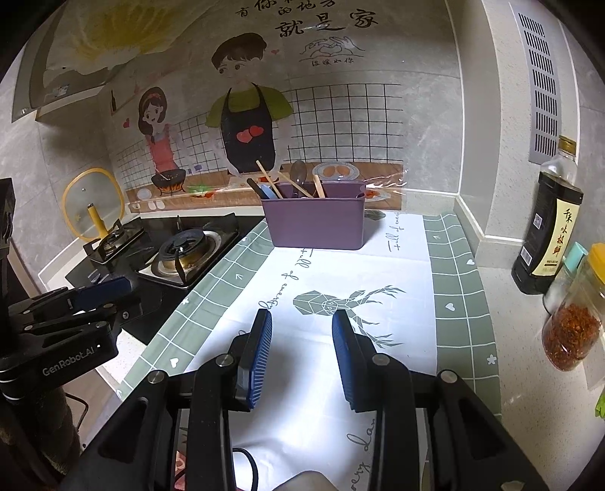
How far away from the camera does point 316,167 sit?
1.827 feet

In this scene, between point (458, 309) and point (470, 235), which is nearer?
point (458, 309)

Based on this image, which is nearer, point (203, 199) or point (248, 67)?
point (248, 67)

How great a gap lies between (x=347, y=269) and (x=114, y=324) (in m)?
0.343

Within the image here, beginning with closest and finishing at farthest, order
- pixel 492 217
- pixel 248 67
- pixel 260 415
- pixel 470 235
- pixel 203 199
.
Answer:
pixel 260 415, pixel 492 217, pixel 470 235, pixel 248 67, pixel 203 199

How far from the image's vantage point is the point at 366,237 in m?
0.456

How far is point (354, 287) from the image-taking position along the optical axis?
34.6 centimetres

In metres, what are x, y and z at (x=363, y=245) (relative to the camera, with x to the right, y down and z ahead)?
(0.119, -0.022, 0.434)

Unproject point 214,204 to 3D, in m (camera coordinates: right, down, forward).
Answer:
(-0.285, -0.173, 0.715)

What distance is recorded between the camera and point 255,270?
1.361ft

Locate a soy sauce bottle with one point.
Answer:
(548, 226)

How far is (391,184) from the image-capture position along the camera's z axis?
1.655 ft

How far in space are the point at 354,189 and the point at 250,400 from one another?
0.418 metres

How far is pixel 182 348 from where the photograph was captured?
0.918 feet

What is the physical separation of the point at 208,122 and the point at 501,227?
0.760 metres

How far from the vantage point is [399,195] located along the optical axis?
0.510m

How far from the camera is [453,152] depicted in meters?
0.409

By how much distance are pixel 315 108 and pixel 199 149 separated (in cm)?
38.8
